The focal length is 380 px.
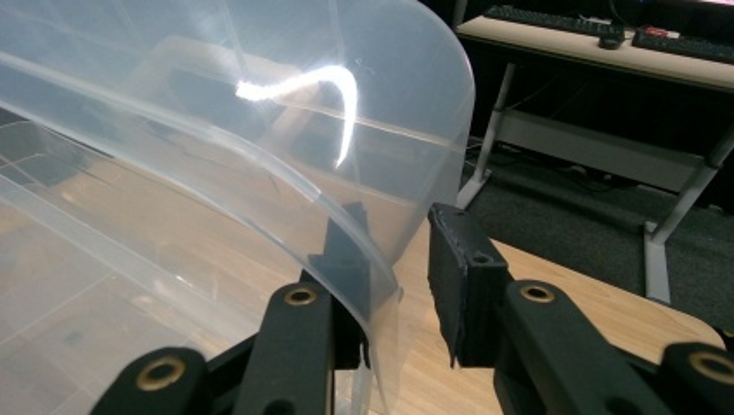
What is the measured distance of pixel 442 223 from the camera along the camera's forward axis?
0.095m

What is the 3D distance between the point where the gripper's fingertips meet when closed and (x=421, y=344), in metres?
0.282

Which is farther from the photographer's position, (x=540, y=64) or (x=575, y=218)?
(x=575, y=218)

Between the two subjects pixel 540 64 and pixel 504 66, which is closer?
pixel 540 64

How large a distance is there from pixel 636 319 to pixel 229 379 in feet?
1.567

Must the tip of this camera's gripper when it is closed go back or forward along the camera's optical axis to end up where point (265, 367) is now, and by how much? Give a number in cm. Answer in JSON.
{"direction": "back", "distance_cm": 5.9}

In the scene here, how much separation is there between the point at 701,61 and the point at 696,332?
3.039 feet

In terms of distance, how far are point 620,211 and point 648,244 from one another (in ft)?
0.863

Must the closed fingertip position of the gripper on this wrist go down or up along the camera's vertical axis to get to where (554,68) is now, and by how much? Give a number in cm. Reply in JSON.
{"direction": "up", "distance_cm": 37.1}

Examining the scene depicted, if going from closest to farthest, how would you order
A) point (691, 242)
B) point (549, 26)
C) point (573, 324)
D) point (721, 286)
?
1. point (573, 324)
2. point (549, 26)
3. point (721, 286)
4. point (691, 242)

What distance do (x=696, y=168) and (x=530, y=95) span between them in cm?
69.3

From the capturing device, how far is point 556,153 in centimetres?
160.9

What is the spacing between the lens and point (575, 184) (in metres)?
1.894

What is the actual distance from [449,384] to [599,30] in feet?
4.140

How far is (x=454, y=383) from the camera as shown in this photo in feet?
1.088

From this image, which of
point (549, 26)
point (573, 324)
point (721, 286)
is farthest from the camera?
point (721, 286)

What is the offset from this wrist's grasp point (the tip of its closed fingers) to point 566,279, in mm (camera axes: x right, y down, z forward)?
(232, 80, 336)

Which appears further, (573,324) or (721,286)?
(721,286)

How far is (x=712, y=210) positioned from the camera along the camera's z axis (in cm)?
180.0

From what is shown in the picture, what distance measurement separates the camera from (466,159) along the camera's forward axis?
78.63 inches

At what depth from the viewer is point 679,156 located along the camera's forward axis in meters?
1.380

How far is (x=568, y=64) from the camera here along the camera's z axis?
959 mm

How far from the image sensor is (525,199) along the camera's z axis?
1.752m

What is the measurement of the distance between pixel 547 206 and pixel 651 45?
0.812m

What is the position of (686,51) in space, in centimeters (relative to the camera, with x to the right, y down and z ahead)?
(86.6, -42.4, 101.2)

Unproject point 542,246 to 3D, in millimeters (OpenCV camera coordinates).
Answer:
(708, 157, 1505)

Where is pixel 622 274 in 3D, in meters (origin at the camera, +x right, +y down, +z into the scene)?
(0.966, 0.252, 1.410)
